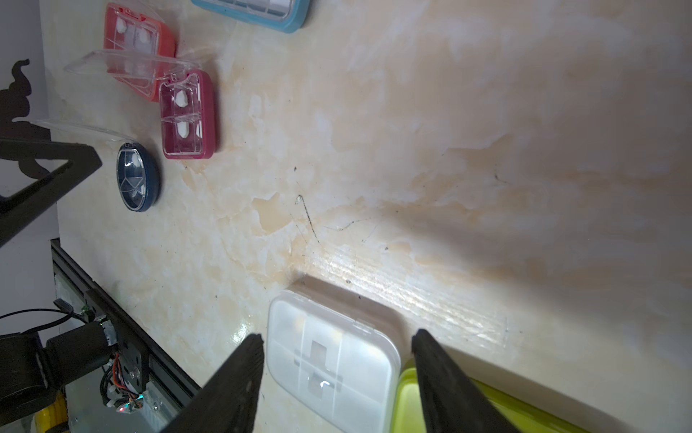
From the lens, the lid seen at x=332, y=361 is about 0.159 meters away.
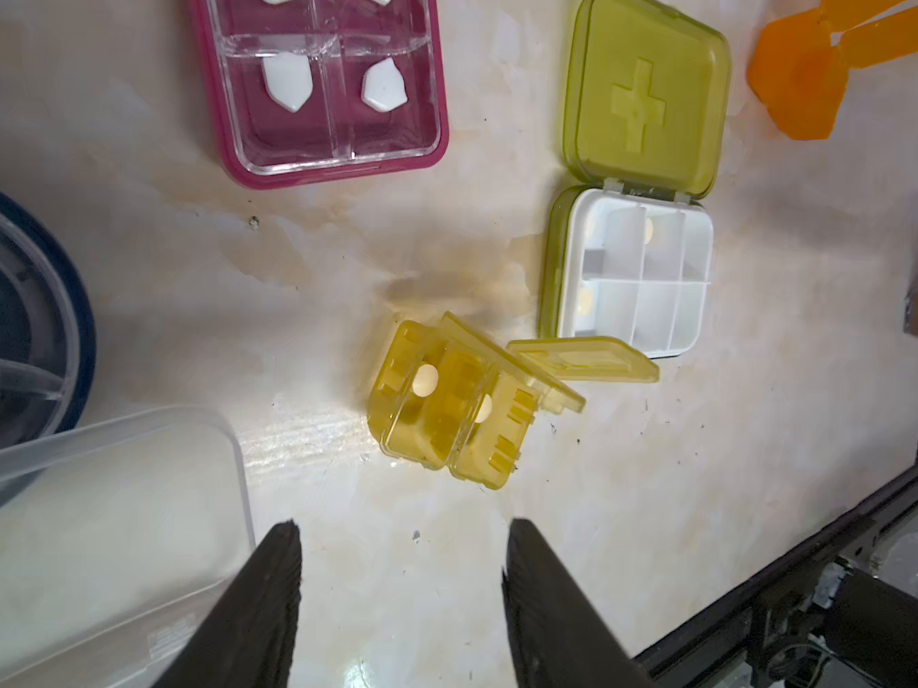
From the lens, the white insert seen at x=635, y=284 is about 0.191 meters away.
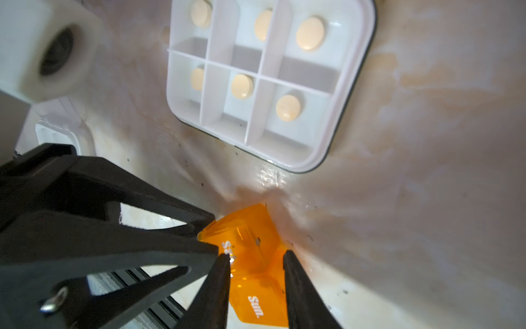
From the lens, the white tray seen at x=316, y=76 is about 0.082 meters away.
